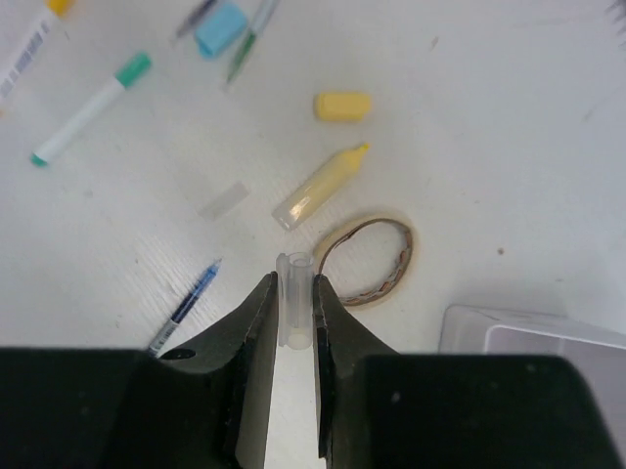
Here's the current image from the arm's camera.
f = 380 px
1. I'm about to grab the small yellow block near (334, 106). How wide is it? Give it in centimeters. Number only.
2.2
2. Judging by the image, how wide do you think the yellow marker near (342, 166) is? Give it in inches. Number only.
0.9
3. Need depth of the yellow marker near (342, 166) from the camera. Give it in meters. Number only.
0.331
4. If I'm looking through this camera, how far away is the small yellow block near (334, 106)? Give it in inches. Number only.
12.6
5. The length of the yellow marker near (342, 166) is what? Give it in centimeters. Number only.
10.4
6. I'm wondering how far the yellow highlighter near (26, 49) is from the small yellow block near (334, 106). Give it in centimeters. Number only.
24.1
